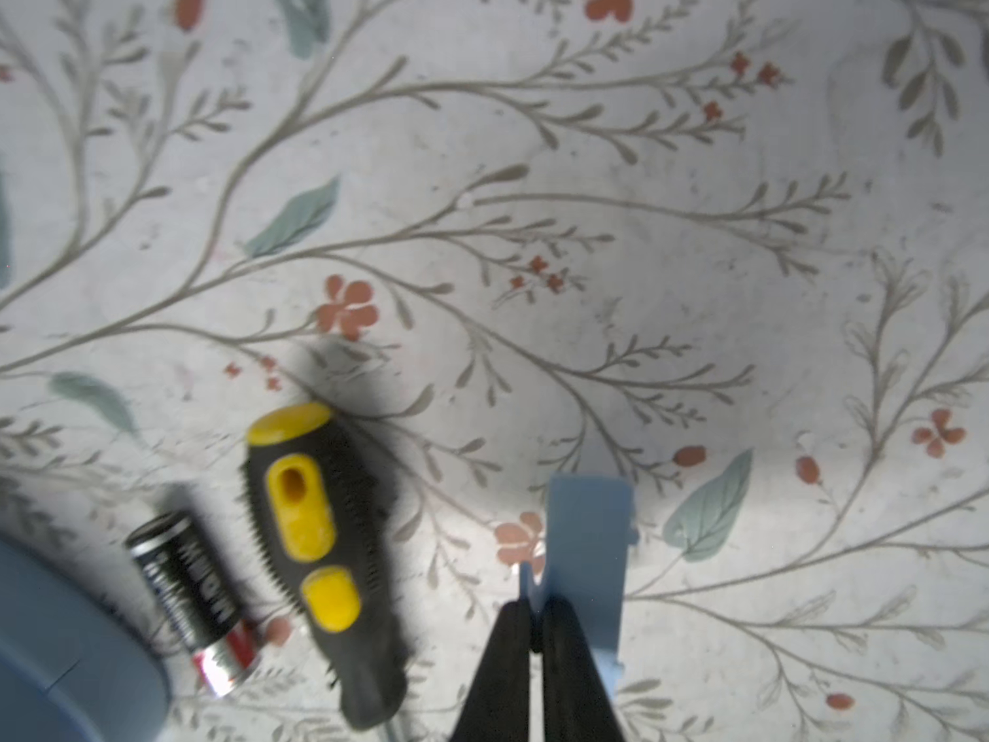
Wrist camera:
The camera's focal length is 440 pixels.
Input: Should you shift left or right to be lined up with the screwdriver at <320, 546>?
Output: left
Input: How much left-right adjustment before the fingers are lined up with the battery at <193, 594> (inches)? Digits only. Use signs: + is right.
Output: -3.7
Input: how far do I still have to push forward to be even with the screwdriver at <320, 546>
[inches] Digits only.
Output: 0.3
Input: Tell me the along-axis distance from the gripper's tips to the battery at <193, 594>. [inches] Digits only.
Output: 0.7
